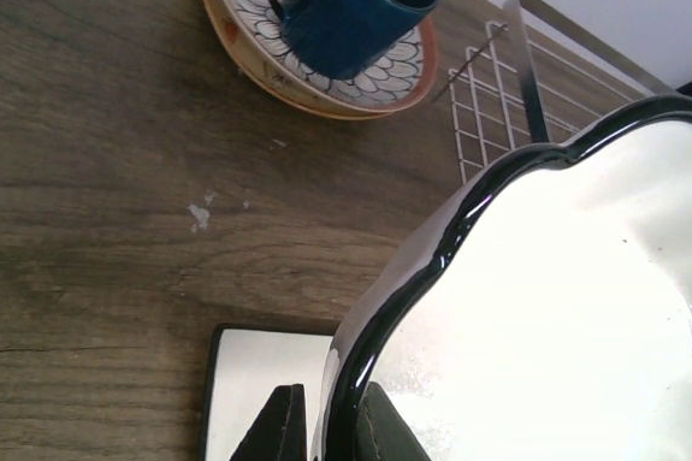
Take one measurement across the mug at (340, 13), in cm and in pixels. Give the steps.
True size ≈ 10.6 cm
Edge pixels: (274, 13), (429, 13)
Apparent size = 429 − 274 = 155 px
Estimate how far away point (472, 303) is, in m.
0.10
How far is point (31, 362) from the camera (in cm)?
21.6
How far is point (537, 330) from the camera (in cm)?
11.2
